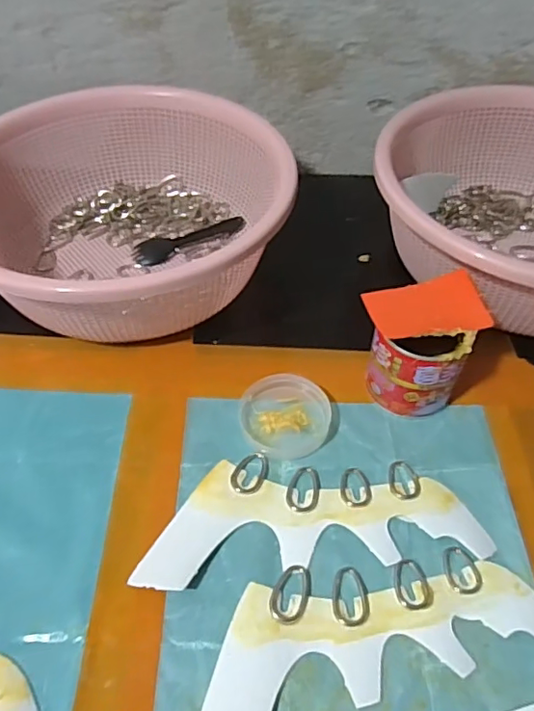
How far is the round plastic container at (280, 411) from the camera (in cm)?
40.8
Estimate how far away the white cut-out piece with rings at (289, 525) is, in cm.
36.3
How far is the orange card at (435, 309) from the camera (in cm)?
38.8
